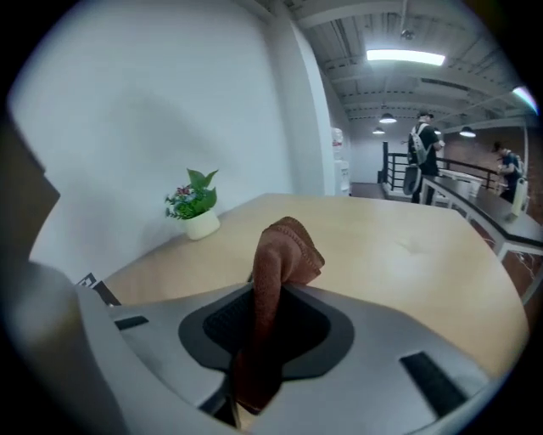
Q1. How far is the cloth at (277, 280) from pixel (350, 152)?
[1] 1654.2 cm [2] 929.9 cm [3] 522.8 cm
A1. [3] 522.8 cm

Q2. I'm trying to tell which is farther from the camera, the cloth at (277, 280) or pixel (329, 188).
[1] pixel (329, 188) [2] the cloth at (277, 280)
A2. [1] pixel (329, 188)

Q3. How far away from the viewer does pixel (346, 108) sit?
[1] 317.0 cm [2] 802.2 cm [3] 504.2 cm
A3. [1] 317.0 cm

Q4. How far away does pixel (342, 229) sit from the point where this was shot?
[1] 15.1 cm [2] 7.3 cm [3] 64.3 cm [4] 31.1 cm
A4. [4] 31.1 cm

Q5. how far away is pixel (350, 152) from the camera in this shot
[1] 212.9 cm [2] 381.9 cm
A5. [2] 381.9 cm

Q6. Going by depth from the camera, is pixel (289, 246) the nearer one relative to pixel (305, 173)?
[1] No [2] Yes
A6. [2] Yes

